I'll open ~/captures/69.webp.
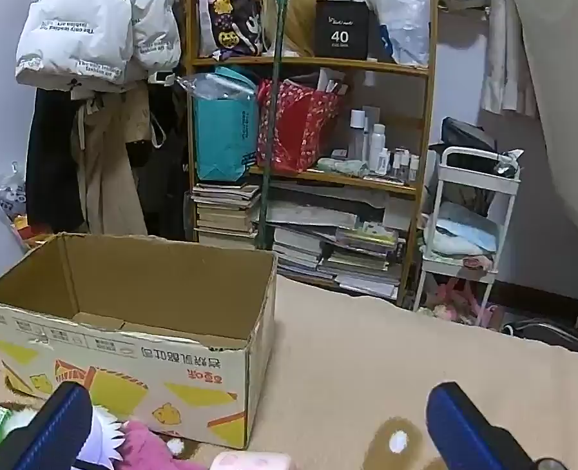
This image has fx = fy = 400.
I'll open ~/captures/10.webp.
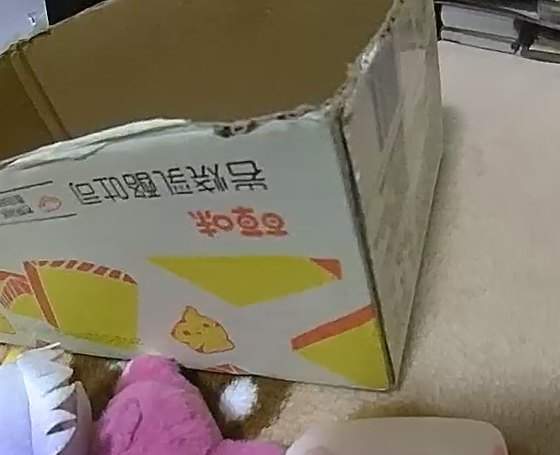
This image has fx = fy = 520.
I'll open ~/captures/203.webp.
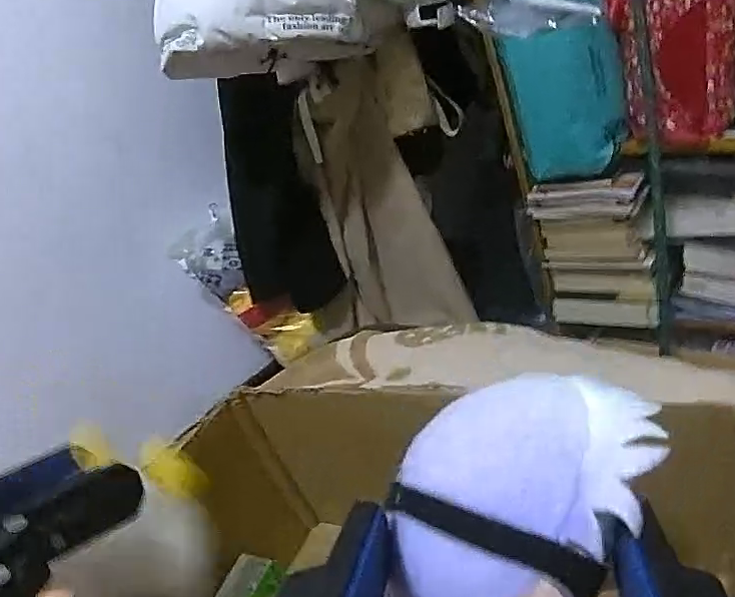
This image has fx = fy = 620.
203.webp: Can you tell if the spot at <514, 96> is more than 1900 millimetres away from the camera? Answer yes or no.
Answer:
No
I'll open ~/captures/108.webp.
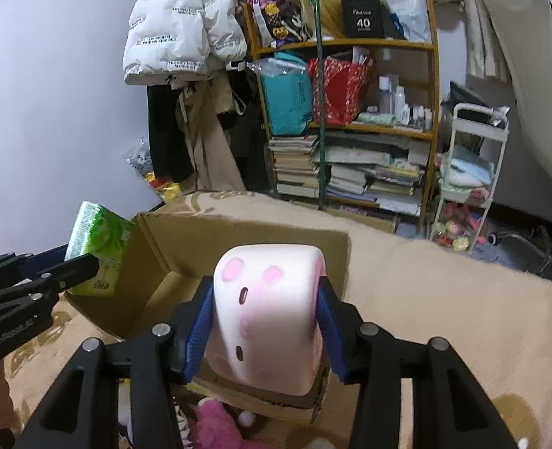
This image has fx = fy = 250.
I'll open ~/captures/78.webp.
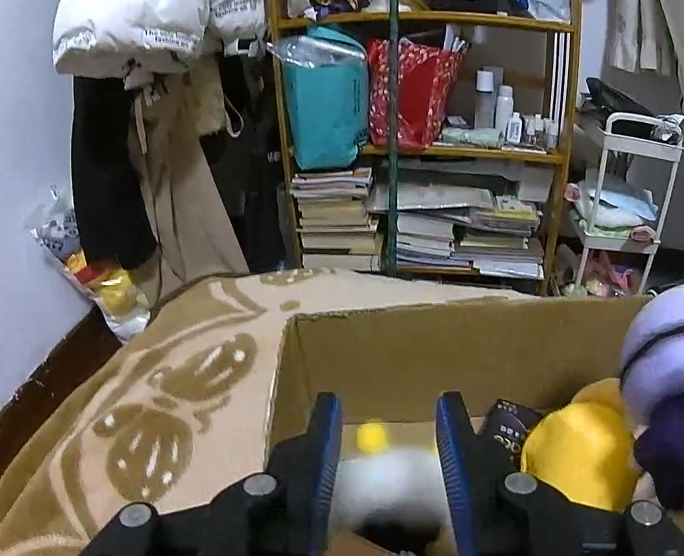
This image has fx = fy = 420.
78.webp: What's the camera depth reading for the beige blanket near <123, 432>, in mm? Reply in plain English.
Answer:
The image puts the beige blanket near <123, 432> at a depth of 316 millimetres.
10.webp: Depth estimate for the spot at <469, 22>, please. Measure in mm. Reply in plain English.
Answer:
In camera coordinates, the spot at <469, 22> has a depth of 905 millimetres.
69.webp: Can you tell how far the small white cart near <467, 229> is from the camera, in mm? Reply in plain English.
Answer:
The depth of the small white cart near <467, 229> is 948 millimetres.
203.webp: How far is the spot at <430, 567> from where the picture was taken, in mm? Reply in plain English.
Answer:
The z-distance from the camera to the spot at <430, 567> is 107 millimetres.
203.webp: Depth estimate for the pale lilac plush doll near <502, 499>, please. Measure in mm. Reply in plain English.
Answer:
From the lens, the pale lilac plush doll near <502, 499> is about 106 millimetres away.
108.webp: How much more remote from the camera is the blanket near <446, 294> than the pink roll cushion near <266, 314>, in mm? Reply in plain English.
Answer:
The blanket near <446, 294> is farther from the camera than the pink roll cushion near <266, 314> by 158 millimetres.
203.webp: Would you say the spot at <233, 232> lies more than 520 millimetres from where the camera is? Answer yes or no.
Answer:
Yes
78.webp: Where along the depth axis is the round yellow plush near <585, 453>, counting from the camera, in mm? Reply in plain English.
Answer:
The camera is separated from the round yellow plush near <585, 453> by 173 millimetres.
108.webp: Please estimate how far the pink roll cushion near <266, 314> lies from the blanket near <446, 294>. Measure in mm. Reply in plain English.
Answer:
The blanket near <446, 294> lies at a distance from the pink roll cushion near <266, 314> of about 278 millimetres.
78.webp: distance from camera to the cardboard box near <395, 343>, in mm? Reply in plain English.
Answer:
In camera coordinates, the cardboard box near <395, 343> has a depth of 246 millimetres.
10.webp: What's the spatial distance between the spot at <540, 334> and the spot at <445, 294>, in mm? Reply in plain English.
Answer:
The spot at <540, 334> and the spot at <445, 294> sit about 41 millimetres from each other.
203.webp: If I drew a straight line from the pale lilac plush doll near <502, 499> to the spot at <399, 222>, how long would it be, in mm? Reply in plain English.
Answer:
The 3D distance between the pale lilac plush doll near <502, 499> and the spot at <399, 222> comes to 1030 millimetres.
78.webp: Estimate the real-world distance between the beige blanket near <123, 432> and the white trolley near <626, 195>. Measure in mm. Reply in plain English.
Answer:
The direct distance between the beige blanket near <123, 432> and the white trolley near <626, 195> works out to 1045 millimetres.
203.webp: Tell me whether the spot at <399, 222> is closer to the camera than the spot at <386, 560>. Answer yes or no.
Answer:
No
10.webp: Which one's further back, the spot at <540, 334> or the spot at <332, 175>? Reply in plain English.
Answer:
Comparing how far the spot at <540, 334> and the spot at <332, 175> are from the camera, the farther is the spot at <540, 334>.
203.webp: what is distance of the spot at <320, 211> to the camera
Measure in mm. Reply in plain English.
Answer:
Along the camera's viewing axis, the spot at <320, 211> is 1120 millimetres out.
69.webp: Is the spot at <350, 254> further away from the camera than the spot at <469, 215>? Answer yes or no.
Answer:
Yes
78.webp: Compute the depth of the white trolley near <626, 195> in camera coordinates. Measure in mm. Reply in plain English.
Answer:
The image puts the white trolley near <626, 195> at a depth of 807 millimetres.
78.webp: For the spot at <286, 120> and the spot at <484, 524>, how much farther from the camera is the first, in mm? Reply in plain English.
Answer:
Subtracting the depth of the spot at <484, 524> from that of the spot at <286, 120> gives 862 millimetres.
